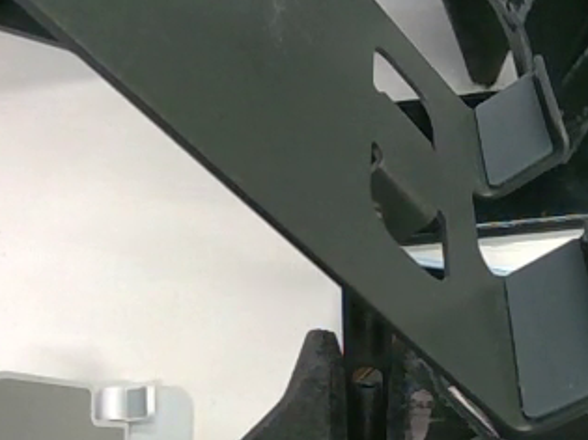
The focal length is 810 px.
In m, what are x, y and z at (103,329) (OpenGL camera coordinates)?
(-0.095, -0.056, -0.419)

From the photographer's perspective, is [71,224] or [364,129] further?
[71,224]

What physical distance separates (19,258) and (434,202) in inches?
14.64

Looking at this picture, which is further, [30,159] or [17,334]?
[30,159]

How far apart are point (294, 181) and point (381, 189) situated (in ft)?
0.070

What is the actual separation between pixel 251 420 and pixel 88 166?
16.3 cm

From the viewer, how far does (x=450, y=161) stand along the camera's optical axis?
0.116m

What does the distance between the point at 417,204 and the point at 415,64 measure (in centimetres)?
3.3

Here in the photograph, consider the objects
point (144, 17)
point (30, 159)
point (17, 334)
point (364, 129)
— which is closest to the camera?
point (144, 17)

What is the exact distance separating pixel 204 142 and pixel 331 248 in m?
0.017

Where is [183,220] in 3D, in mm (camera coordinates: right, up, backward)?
(-56, -1, -429)

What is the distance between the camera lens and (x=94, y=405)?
1.213 ft

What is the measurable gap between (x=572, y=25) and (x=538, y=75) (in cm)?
20.0

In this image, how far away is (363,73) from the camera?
4.18 inches

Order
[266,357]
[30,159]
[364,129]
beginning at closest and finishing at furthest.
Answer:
1. [364,129]
2. [266,357]
3. [30,159]

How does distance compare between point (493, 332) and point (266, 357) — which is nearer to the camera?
point (493, 332)

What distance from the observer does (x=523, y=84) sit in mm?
132

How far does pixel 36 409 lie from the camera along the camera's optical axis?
1.087 feet

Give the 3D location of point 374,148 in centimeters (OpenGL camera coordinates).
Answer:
(1.0, 0.9, -9.9)

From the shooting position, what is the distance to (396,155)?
0.102 m

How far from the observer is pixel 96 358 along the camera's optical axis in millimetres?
415

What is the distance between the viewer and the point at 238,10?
0.284 ft

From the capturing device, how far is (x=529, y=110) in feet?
0.423
